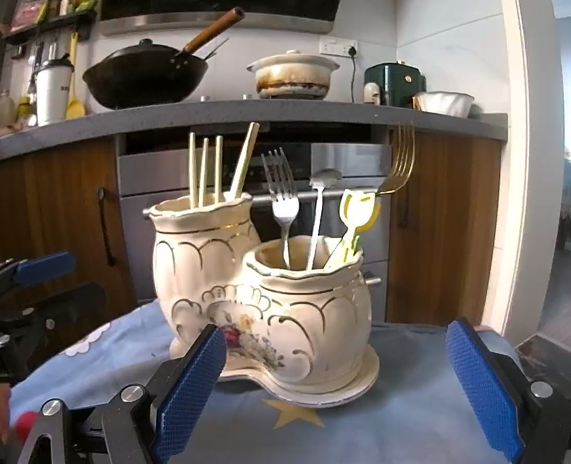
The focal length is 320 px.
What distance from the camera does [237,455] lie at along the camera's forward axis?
0.581 ft

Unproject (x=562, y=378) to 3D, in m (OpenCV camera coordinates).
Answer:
(0.911, 0.499, 0.688)

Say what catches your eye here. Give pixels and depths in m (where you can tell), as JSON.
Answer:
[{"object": "silver fork", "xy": [284, 205], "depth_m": 0.260}, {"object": "black wok", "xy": [146, 74], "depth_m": 0.654}, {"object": "pale chopsticks", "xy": [218, 170], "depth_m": 0.282}, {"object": "white spoon", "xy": [319, 215]}, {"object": "stained casserole pot", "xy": [294, 74], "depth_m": 0.804}, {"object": "yellow-green plastic utensil", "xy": [356, 221], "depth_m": 0.223}]

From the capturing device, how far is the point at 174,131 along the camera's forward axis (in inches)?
24.21

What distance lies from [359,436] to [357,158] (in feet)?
1.949

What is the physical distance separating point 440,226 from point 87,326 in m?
0.913

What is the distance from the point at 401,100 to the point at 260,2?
0.658 m

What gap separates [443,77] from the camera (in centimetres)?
100.8

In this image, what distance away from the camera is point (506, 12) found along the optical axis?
64.3cm

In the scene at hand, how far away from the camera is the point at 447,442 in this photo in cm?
16.2

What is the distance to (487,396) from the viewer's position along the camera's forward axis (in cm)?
6.7

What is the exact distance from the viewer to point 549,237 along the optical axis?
0.845 meters

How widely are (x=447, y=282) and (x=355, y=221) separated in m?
0.780

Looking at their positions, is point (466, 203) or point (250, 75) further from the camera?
point (250, 75)

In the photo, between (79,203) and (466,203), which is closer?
(79,203)

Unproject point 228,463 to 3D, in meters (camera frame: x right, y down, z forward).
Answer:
(-0.044, 0.150, 0.169)

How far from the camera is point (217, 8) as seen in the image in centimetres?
94.5

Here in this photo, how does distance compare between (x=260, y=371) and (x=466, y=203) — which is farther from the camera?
(x=466, y=203)
